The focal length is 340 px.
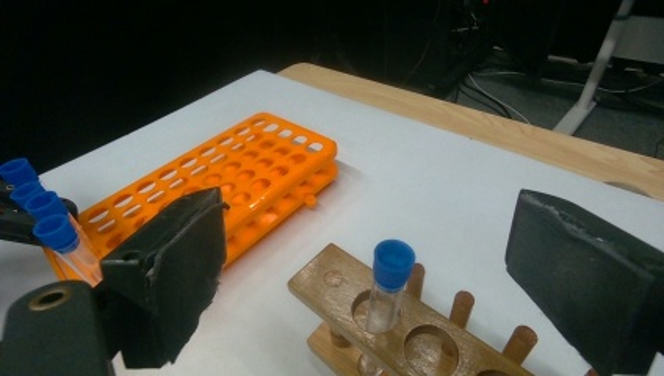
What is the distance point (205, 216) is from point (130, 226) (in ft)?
0.791

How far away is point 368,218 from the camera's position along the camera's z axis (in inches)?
12.59

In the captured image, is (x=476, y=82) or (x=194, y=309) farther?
(x=476, y=82)

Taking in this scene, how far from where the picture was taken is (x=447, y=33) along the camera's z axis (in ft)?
4.797

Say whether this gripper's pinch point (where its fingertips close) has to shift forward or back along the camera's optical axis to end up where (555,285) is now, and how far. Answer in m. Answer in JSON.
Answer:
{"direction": "back", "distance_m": 0.038}

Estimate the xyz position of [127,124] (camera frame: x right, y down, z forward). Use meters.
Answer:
(-0.620, -0.192, 1.031)

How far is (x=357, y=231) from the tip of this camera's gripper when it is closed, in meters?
0.201

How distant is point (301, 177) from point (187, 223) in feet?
0.781

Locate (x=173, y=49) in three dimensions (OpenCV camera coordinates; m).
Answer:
(-0.516, -0.450, 1.104)

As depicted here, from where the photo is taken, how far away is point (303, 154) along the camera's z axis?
12.82 inches

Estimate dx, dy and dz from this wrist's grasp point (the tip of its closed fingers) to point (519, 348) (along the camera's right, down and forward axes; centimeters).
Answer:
(7.9, 6.9, 4.6)

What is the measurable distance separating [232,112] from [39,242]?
12.16 inches

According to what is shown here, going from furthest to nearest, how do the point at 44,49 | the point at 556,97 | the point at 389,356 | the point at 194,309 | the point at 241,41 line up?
the point at 556,97 > the point at 241,41 > the point at 44,49 > the point at 389,356 > the point at 194,309

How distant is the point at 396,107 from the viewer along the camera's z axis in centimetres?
50.4

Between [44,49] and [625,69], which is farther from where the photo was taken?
[625,69]

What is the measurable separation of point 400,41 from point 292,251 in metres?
1.406

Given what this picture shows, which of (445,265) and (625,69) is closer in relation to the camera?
(445,265)

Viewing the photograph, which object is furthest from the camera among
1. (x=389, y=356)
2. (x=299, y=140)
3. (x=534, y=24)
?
(x=534, y=24)

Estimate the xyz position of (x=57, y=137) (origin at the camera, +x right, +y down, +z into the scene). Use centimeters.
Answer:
(-71.6, -13.1, 88.2)

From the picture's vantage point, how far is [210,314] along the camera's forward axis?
26.4 centimetres

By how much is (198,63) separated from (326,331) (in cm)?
120.2

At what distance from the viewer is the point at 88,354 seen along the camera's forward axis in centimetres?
4.5

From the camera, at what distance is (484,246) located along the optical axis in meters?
0.282

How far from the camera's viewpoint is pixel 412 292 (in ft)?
0.642

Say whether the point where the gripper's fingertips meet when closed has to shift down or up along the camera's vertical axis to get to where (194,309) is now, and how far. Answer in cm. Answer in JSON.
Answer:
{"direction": "down", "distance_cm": 2.0}

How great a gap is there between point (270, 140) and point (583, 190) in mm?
306

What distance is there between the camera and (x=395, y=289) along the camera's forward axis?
0.457ft
